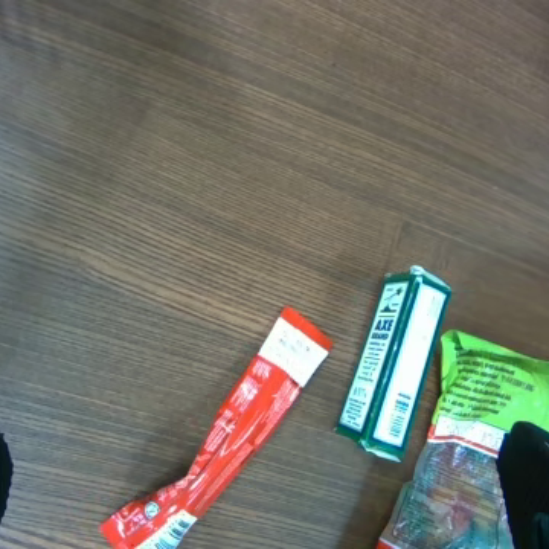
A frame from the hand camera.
Compared to the narrow green box @ [375, 420], which way vertically is the red sachet in the image, down or up?

down

Which horizontal direction does the red sachet take toward the narrow green box @ [375, 420] in this image, right or left?

right

Is the width of the narrow green box @ [375, 420] too great for fingers that open to 0.02 metres? (Y/N)

Y

